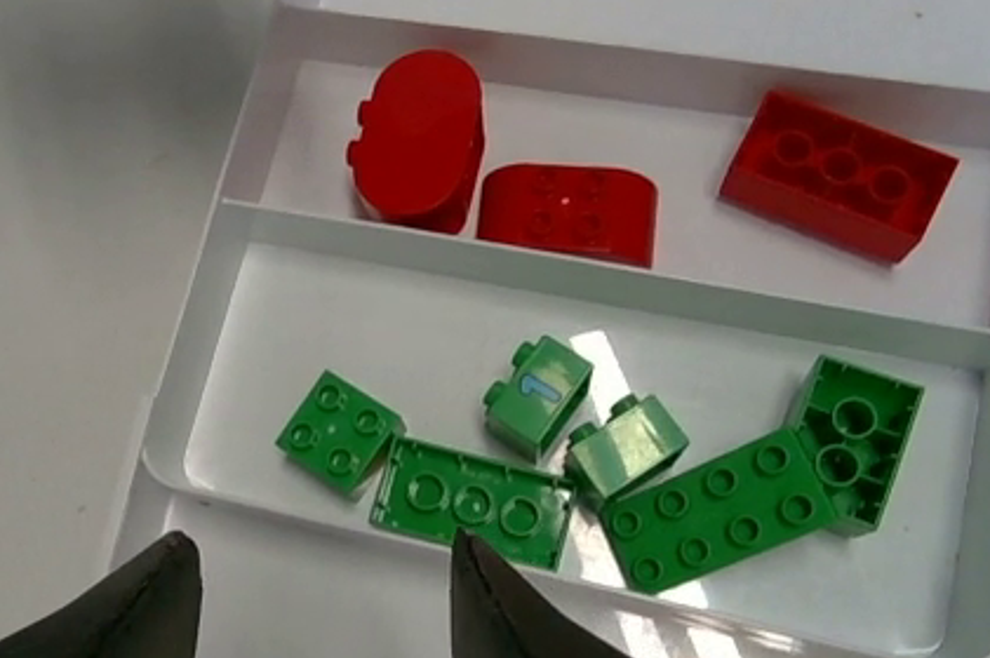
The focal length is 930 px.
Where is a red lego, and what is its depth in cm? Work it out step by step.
Position in the image: (824, 175)
Opposite edges: (744, 141), (932, 216)
Apparent size = sqrt((932 - 744)^2 + (216 - 141)^2) = 202 px
Actual size ≈ 6.4 cm
Depth = focal length * actual size / apparent size = 930 * 6.4 / 202 = 29.5 cm
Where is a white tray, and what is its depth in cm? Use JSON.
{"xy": [626, 17], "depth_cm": 34.7}
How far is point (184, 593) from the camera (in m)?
0.137
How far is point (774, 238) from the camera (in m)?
0.319
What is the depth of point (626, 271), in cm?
29.9
